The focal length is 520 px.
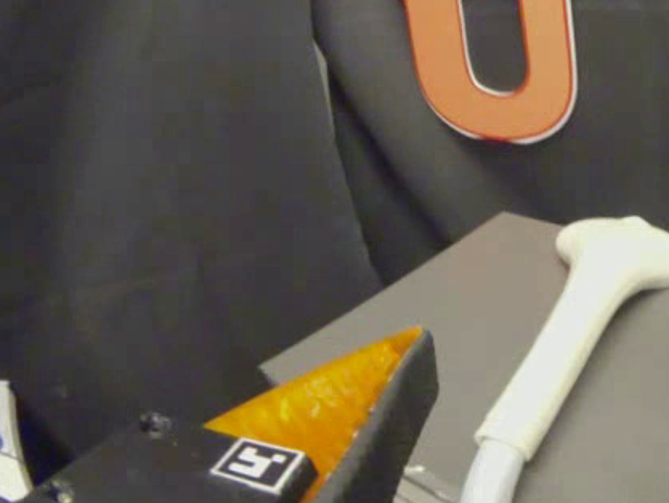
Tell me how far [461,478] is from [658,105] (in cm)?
46.9

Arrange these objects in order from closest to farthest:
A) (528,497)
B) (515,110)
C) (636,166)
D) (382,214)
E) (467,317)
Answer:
(528,497)
(467,317)
(636,166)
(515,110)
(382,214)

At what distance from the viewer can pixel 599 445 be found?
0.235 metres

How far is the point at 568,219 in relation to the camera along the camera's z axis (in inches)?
24.29

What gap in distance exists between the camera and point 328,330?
15.79 inches

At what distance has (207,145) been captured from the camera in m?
0.707

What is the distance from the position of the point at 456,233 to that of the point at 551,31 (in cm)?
36.6

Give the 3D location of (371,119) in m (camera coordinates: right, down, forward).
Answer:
(0.050, -0.217, 0.736)

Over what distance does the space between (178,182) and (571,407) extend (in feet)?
1.960

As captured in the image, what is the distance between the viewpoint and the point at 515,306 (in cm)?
35.7

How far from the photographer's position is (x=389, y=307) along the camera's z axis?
0.410m

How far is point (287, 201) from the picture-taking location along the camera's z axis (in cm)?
79.9

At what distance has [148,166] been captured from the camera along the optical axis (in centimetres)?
67.6

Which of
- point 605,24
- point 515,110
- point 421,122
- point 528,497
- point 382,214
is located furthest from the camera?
point 382,214

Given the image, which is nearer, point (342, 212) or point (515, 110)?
point (515, 110)

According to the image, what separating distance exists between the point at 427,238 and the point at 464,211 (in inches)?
3.95

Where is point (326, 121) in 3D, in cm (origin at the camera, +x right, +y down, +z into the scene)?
(-1.8, -22.3, 78.3)

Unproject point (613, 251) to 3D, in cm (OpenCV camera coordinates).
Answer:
(17.8, 0.4, 30.1)

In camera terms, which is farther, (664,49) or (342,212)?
(342,212)

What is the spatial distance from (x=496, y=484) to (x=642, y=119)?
0.468 m

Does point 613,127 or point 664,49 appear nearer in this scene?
point 664,49

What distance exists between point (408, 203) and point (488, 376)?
526 mm

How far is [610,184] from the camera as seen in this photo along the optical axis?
543 millimetres
